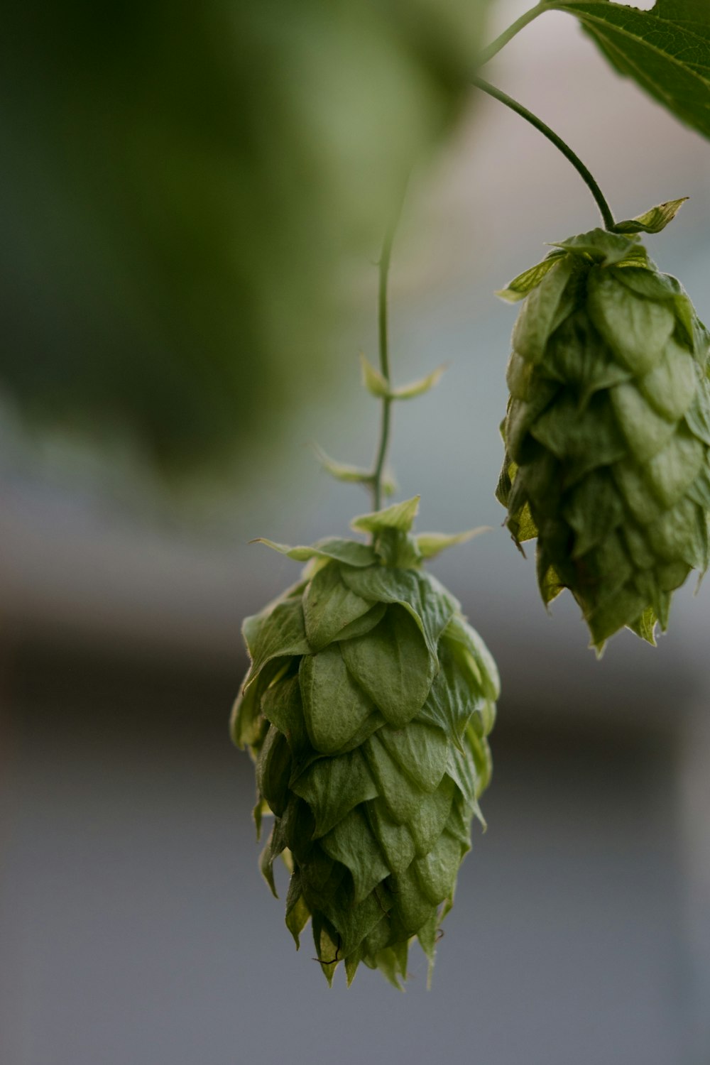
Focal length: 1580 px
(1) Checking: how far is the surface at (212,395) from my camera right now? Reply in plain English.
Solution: The depth is 7.7 inches.
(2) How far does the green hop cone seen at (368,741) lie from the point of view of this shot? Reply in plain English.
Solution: Roughly 5.6 inches from the viewpoint.
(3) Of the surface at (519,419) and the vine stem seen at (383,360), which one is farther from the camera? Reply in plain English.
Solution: The farther one is the vine stem seen at (383,360).
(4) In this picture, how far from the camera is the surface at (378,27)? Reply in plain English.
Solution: The depth is 4.6 inches.
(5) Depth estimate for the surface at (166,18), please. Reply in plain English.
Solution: It's about 4.4 inches away.
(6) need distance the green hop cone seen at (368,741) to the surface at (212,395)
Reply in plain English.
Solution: Approximately 2.6 inches.
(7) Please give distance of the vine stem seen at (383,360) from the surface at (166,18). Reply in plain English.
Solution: My estimate is 2.2 inches.
